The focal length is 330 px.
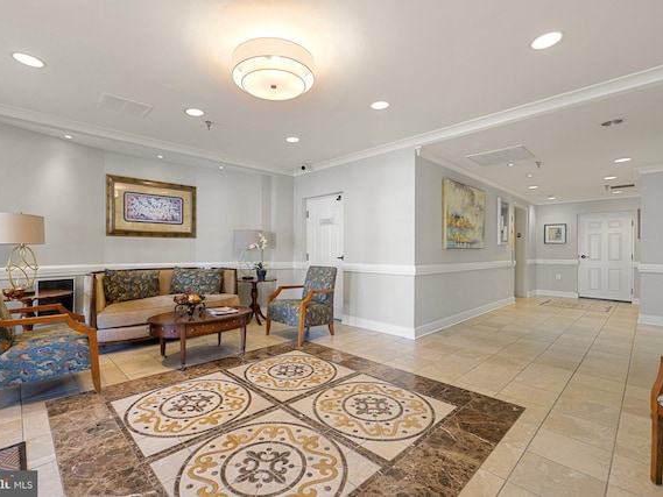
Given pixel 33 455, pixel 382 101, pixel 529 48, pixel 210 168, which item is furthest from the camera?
pixel 210 168

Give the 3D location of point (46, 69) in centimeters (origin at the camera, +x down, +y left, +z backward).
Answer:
(-142, 225, -256)

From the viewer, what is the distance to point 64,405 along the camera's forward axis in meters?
2.44

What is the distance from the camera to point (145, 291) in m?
4.45

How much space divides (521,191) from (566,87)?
4.72m

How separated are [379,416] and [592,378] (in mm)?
2194

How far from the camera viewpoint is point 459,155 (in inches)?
179

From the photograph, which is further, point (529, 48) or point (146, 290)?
point (146, 290)

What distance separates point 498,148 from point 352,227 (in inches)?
87.3

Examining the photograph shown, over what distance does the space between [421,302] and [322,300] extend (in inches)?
52.7

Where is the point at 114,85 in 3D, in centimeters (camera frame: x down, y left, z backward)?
(-141, 187, -280)

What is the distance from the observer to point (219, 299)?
14.8 feet

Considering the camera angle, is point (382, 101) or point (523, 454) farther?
point (382, 101)

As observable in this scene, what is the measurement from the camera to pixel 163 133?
157 inches

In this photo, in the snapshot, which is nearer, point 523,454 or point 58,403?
point 523,454

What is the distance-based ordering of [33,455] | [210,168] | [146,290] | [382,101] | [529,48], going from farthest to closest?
[210,168], [146,290], [382,101], [529,48], [33,455]

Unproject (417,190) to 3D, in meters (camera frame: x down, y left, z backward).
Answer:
(-0.77, -1.14, -4.32)

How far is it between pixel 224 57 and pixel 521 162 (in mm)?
4298

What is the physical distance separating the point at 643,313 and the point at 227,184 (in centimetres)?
712

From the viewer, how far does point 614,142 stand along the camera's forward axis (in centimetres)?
397

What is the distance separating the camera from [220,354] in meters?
3.63

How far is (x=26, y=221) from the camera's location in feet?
10.6

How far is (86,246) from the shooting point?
14.1 feet
